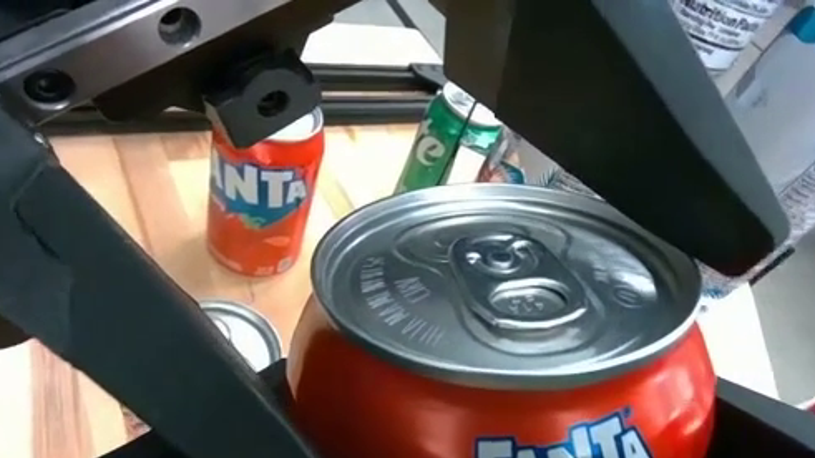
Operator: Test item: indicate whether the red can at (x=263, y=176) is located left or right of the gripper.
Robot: left
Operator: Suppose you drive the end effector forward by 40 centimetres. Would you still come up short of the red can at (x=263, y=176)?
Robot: No.
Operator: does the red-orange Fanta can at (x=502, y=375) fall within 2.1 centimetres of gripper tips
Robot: No.
